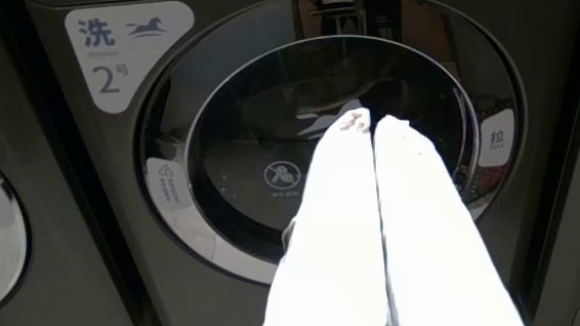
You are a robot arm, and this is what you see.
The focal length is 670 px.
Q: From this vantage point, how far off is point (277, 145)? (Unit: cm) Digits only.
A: 94.8
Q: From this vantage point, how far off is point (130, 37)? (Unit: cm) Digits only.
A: 80.4
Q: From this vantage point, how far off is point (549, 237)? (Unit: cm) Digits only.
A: 115.7
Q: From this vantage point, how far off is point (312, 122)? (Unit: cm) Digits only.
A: 91.9
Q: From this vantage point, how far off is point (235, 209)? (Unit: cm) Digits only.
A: 103.2
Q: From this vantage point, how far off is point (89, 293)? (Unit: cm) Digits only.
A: 116.2
